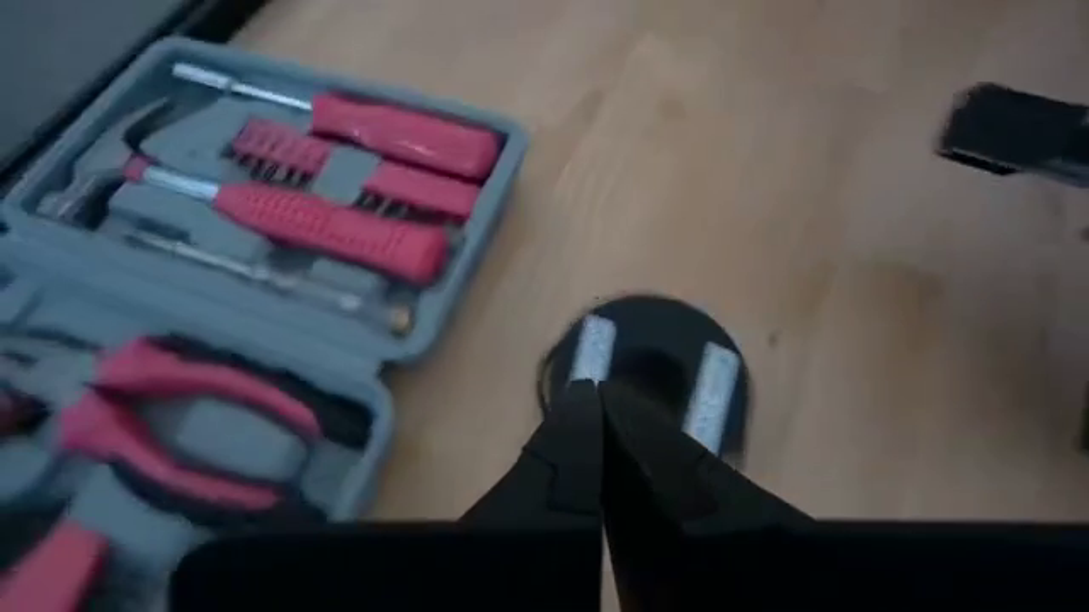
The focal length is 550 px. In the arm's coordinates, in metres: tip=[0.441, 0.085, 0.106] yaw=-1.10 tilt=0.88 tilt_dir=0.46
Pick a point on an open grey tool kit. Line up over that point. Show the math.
Open grey tool kit: at (257, 223)
Where the gripper would land: (575, 508)
Offset right in the picture ≈ -0.131 m
Offset up in the picture ≈ 0.111 m
Picture right, in the arm's axes = (cos(yaw), sin(yaw)) = (cos(-1.10), sin(-1.10)) = (0.454, -0.891)
Picture up, in the arm's axes = (-sin(yaw), cos(yaw)) = (0.891, 0.454)
Move = offset right × picture right + offset up × picture up = -0.131 × (0.454, -0.891) + 0.111 × (0.891, 0.454) = (0.039, 0.167) m
Goal = tip + move = (0.441, 0.085) + (0.039, 0.167) = (0.480, 0.252) m
Length of the move = √(0.039² + 0.167²) = 0.171 m
Lined up before moving (within 0.02 m)? 0.171 ≥ 0.02, so no
